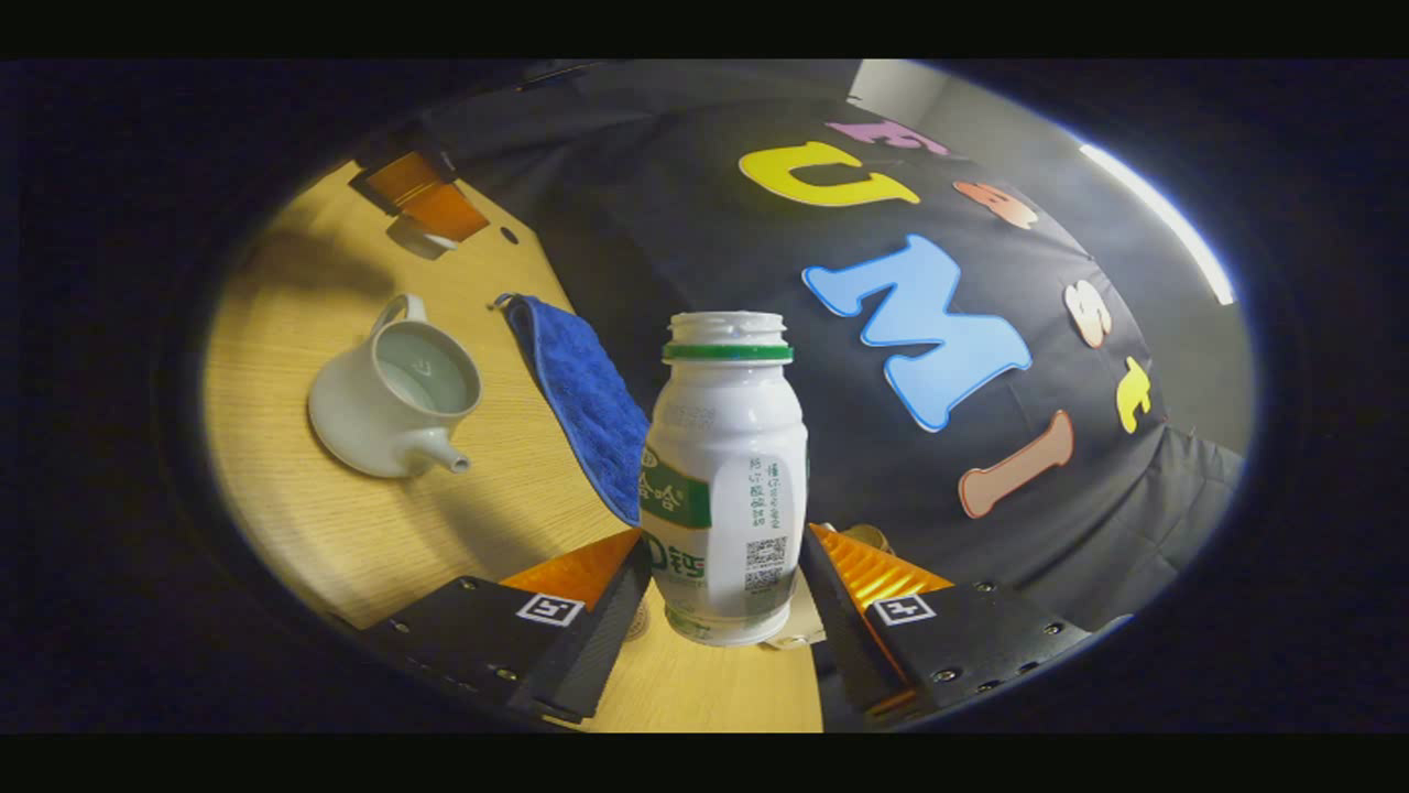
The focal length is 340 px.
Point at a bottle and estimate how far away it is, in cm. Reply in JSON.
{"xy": [721, 480], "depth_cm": 9.5}
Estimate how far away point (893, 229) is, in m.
0.420
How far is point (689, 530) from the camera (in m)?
0.101
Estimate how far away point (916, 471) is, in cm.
44.8
